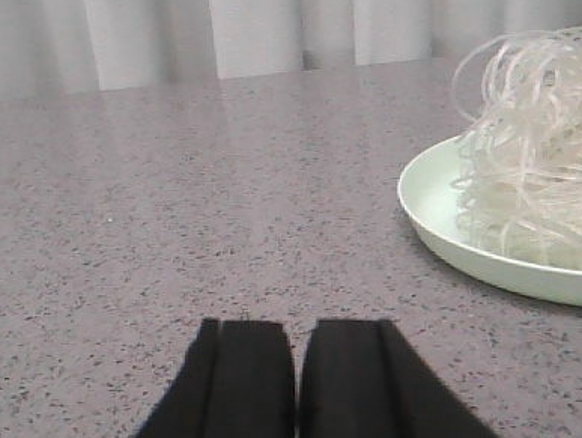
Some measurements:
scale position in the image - Not in the image
